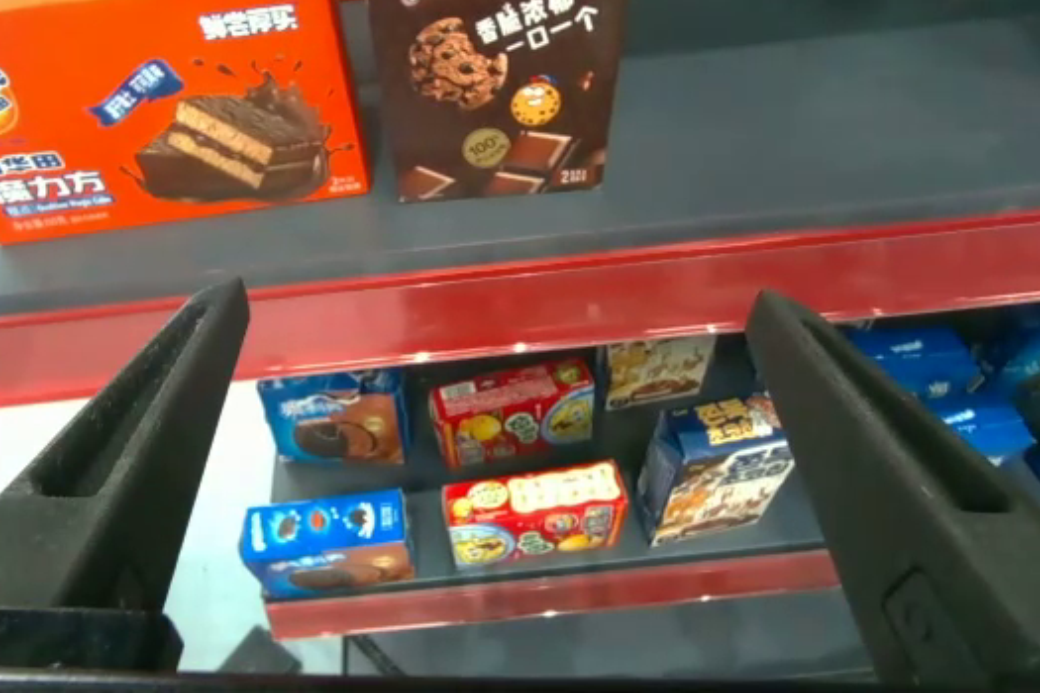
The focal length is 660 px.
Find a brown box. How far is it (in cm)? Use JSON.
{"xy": [496, 50], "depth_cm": 15.3}
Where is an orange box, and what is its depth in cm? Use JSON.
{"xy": [109, 105], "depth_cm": 16.5}
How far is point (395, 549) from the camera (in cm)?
38.0
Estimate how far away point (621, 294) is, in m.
0.18
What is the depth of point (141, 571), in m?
0.09
